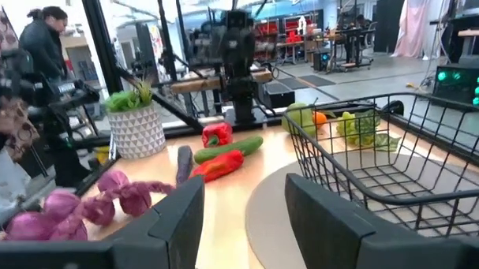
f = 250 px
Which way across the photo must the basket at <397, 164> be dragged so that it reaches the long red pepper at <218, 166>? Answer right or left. Left.
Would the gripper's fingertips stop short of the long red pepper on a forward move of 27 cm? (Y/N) Y.
